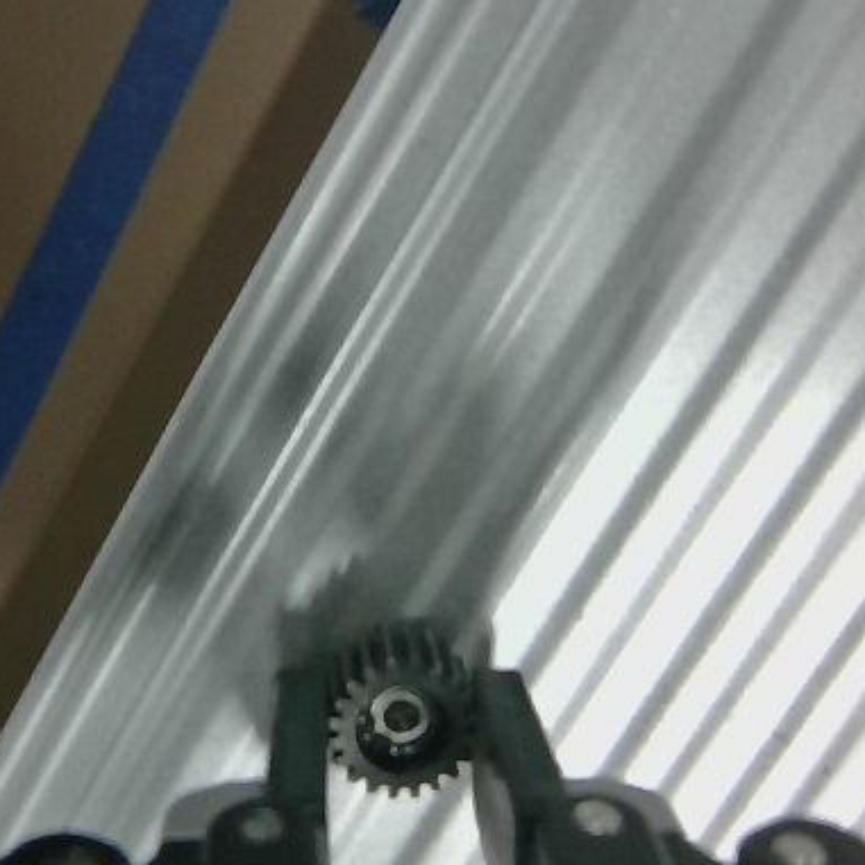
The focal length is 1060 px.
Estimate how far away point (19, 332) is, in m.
0.150
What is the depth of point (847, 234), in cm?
14.8
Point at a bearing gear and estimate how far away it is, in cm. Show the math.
Position in the image: (402, 691)
Endpoints: (400, 623), (400, 791)
Size in the image = 791 - 623 = 168 px
Physical size ≈ 2.3 cm
Depth = focal length · physical size / size in the image = 1060 · 2.3 / 168 = 14.5 cm
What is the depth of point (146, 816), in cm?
16.3
